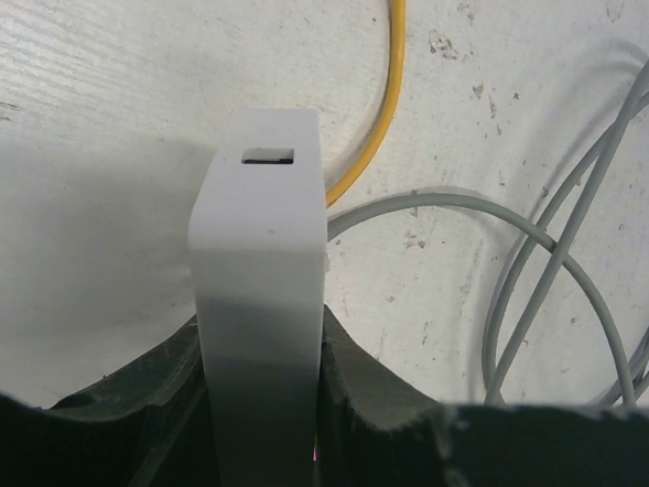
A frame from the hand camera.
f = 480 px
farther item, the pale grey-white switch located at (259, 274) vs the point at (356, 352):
the point at (356, 352)
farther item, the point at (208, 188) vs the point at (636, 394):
the point at (636, 394)
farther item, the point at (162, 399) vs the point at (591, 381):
the point at (591, 381)
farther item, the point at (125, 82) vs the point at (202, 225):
the point at (125, 82)
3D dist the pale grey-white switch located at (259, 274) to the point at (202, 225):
12 millimetres
